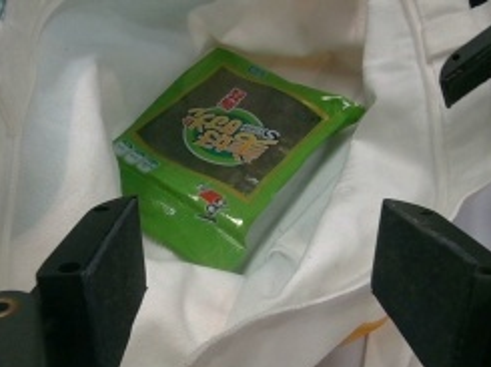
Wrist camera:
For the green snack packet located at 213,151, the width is 0.105 m.
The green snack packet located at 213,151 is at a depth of 0.254 m.
